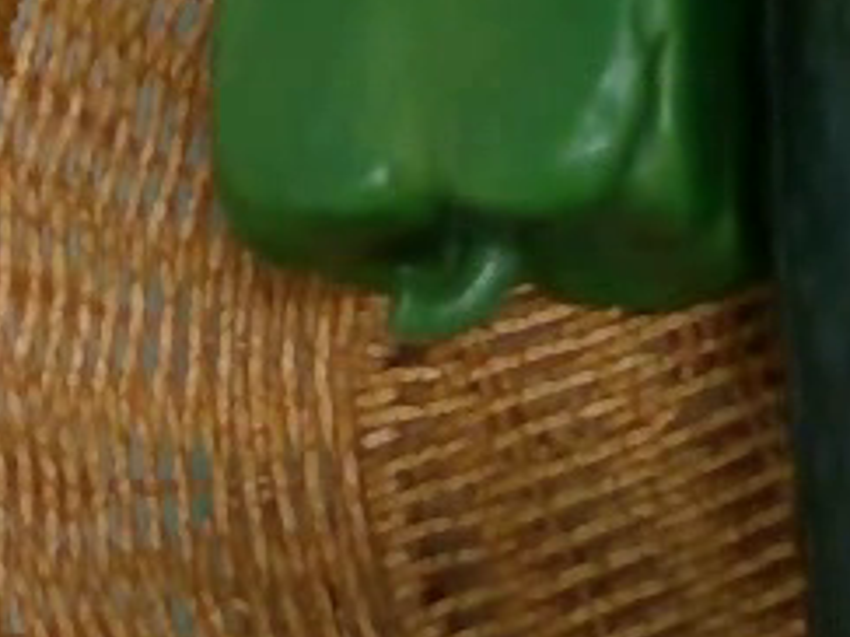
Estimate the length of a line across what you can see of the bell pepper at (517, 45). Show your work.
Physical span ≈ 6.3 cm
Endpoints: (215, 45), (753, 45)
Apparent span = 753 − 215 = 538 px
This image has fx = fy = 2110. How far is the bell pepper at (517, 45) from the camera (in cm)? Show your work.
Depth = focal length × physical span ÷ apparent span = 2110 × 6.3 ÷ 538 = 24.7 cm
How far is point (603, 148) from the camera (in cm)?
23.8
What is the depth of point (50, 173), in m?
0.280
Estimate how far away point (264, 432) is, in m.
0.302
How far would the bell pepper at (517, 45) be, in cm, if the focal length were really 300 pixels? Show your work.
Depth = focal length × physical span ÷ apparent span = 300 × 6.3 ÷ 538 = 3.5 cm
